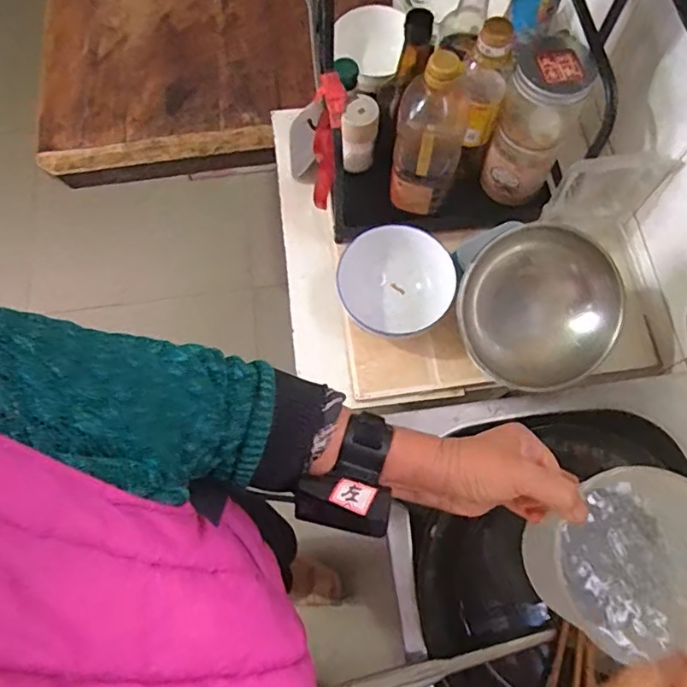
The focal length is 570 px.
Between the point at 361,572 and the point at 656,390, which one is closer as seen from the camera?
the point at 656,390

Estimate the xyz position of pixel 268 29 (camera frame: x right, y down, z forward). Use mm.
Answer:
(-134, -564, 1009)

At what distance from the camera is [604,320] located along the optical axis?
59.2 centimetres

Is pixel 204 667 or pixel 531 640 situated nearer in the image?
pixel 204 667

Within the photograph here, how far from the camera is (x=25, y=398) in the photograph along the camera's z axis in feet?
0.757

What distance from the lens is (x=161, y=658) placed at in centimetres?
20.0

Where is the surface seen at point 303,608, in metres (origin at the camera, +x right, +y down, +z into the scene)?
(-0.086, 0.577, 1.255)

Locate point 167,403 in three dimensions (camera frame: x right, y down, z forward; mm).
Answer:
(-102, 35, 333)

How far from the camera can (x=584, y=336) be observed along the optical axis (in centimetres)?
60.6

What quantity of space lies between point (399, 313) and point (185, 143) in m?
0.483

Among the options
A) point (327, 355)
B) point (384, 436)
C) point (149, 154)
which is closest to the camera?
point (384, 436)

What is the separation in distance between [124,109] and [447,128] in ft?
1.993

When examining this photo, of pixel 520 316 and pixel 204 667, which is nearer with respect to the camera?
pixel 204 667

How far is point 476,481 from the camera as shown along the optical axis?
17.21 inches

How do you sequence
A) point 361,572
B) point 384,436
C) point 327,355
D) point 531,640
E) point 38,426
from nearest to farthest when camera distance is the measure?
point 38,426 < point 384,436 < point 531,640 < point 327,355 < point 361,572

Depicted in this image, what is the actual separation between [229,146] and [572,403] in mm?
652

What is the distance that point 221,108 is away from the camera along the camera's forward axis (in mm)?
969

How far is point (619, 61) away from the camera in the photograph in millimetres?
714

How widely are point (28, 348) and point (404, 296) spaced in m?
0.527

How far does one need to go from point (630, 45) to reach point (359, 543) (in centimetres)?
108.1

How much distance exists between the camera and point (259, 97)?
3.150ft

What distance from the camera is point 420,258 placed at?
717 millimetres

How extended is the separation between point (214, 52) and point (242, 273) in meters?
1.166
